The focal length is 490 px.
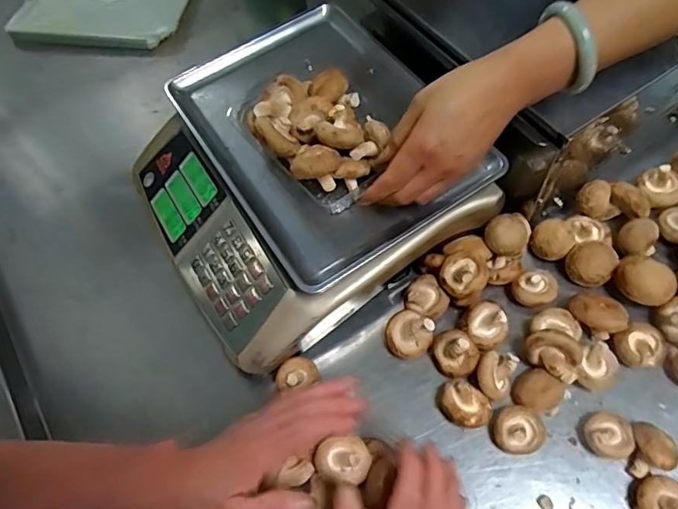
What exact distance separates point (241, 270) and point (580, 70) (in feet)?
1.23

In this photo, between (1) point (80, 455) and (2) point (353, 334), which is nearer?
(1) point (80, 455)

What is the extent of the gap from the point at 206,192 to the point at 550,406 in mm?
441

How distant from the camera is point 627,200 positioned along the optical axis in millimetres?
545

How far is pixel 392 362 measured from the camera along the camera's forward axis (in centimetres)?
52.4

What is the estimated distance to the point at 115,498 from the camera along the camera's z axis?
0.38 metres

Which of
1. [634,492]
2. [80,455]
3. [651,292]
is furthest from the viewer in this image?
[651,292]

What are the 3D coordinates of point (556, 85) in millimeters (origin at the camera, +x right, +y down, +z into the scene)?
(178, -138, 397)

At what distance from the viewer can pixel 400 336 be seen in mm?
518

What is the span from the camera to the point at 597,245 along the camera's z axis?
1.707 ft

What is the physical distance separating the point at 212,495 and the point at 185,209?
1.138 ft

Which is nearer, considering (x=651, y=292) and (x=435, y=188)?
(x=435, y=188)

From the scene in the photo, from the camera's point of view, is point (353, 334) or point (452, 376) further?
point (353, 334)

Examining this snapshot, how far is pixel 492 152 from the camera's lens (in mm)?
504

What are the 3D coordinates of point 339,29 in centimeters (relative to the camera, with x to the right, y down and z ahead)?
(0.0, -29.4, 64.0)

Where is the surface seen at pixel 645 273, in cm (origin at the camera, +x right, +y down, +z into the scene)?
(32.3, 2.0, 50.6)

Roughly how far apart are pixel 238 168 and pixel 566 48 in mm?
346

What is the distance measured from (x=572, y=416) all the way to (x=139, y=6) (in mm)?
964

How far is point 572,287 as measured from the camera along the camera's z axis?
1.806 feet

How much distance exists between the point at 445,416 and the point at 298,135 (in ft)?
1.05

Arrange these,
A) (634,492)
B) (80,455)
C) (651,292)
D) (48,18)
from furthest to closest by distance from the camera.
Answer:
(48,18)
(651,292)
(634,492)
(80,455)

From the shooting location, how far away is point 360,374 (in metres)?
0.52

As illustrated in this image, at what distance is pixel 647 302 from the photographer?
1.649 feet
